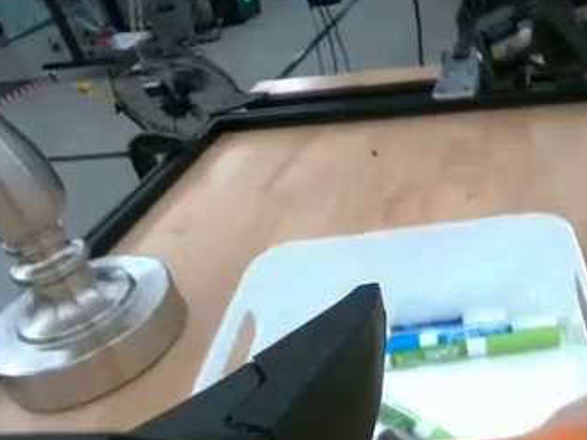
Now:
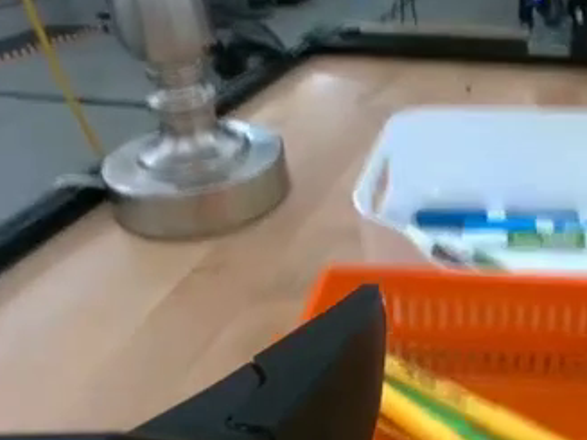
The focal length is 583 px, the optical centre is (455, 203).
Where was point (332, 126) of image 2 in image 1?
[236, 226]
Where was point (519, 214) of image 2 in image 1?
[405, 328]
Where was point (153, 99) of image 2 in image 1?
[19, 273]
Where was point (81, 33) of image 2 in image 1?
[30, 88]
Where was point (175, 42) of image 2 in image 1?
[24, 216]
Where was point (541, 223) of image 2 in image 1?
[424, 339]
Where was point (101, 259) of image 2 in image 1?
out of view
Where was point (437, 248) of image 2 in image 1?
hidden
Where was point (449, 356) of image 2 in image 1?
out of view
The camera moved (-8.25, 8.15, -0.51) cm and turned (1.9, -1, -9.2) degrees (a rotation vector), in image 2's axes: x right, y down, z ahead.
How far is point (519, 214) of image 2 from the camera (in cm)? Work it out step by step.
Match in image 1: (405, 328)
Lens distortion: small
Without the rotation = (405, 328) rotated by (-1.9, 1, 9.2) degrees = (394, 339)
Disparity in x = 394 - 519 = -125 px
Pixels from centre = 394 - 455 = -61 px
Depth = (focal length * move right - pixels from centre * move ahead) / disparity = (583 * (-8.25) - (-61) * (-0.51)) / (-125) = (-4809.75 - 31.11) / (-125) = -4840.86 / (-125) = 38.7 cm
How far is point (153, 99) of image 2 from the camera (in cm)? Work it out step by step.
Match in image 1: (19, 273)
Lens distortion: too large to triangulate
Depth by eye ~ 38.4 cm
